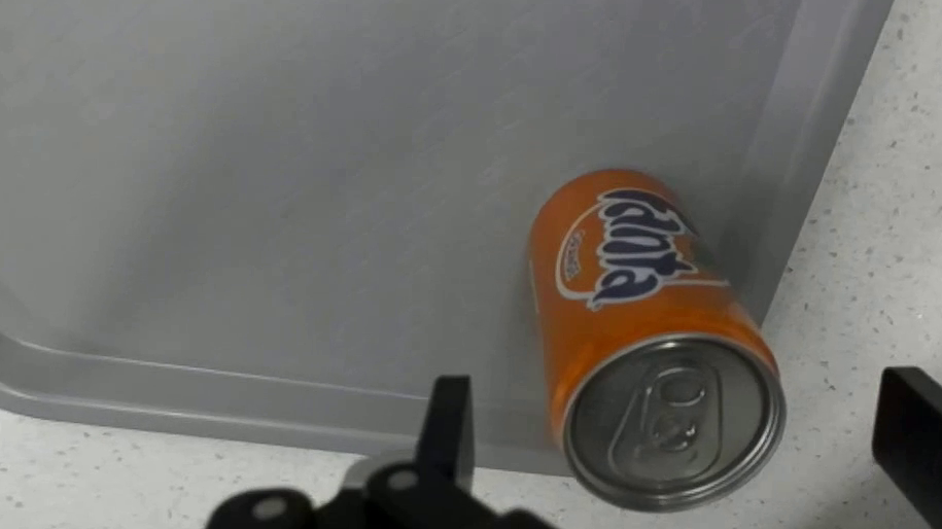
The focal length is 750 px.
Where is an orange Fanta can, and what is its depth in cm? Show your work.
Pixel: (614, 304)
Edge pixels: (548, 399), (731, 287)
Size in pixels = sqrt((731 - 548)^2 + (399 - 287)^2) = 215 px
True size: about 5.4 cm
Distance = focal length * true size / size in pixels = 750 * 5.4 / 215 = 18.8 cm
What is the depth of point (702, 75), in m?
0.239
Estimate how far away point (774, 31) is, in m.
0.234
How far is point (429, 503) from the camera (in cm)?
10.6
